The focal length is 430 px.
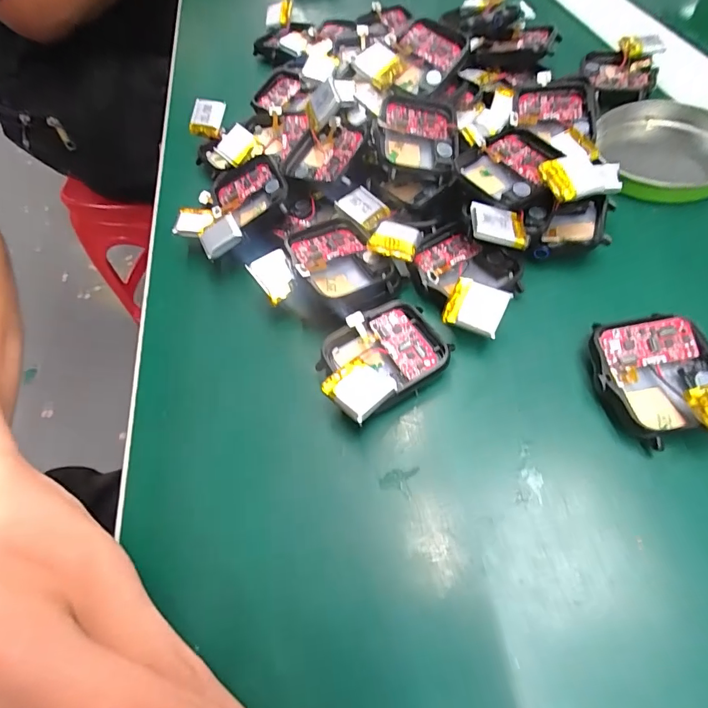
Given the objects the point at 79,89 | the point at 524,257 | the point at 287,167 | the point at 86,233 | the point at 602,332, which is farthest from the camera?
the point at 86,233

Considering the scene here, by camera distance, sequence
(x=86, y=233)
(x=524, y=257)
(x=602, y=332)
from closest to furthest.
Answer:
1. (x=602, y=332)
2. (x=524, y=257)
3. (x=86, y=233)

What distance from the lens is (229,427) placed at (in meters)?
0.169

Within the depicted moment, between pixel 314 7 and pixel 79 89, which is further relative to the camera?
pixel 79 89

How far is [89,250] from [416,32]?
877 millimetres

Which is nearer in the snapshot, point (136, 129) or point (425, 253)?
point (425, 253)

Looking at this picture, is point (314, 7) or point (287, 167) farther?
point (314, 7)

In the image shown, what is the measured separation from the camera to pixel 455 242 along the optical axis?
194 mm

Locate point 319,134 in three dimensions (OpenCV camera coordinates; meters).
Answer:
(-0.018, -0.113, 0.223)

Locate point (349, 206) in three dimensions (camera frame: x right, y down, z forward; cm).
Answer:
(-0.2, -6.8, 19.9)

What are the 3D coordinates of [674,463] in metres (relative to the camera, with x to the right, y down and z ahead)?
(0.106, 0.036, 0.143)

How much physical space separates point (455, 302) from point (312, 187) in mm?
98

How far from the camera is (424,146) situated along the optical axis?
207 mm

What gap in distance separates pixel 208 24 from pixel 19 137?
0.281 m

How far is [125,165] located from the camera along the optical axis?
22.12 inches

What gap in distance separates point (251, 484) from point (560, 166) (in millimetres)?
172

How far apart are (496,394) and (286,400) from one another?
82 mm

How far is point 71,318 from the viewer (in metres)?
1.232

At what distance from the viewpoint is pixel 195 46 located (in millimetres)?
605

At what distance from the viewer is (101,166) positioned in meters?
0.574

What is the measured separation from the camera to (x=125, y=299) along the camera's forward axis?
1028 mm

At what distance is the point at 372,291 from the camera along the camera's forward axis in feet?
0.584

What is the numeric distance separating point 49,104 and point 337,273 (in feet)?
1.757
